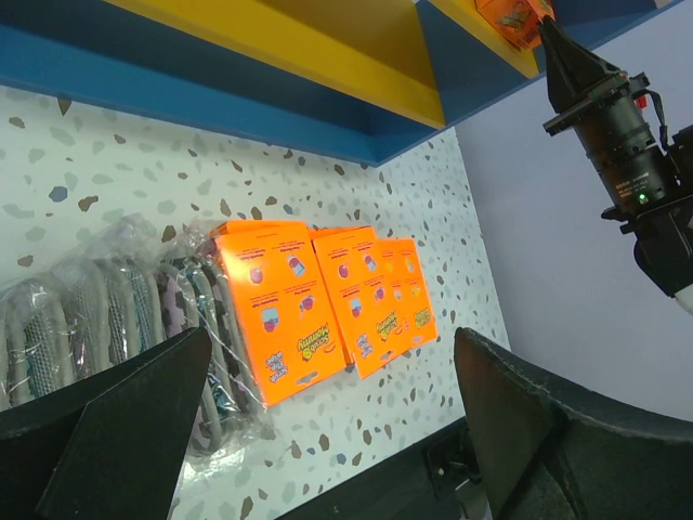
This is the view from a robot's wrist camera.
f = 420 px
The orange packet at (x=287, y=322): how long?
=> 151 mm
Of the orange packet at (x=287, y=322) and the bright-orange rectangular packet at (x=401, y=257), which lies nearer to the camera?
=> The orange packet
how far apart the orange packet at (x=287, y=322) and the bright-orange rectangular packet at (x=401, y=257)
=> 261 mm
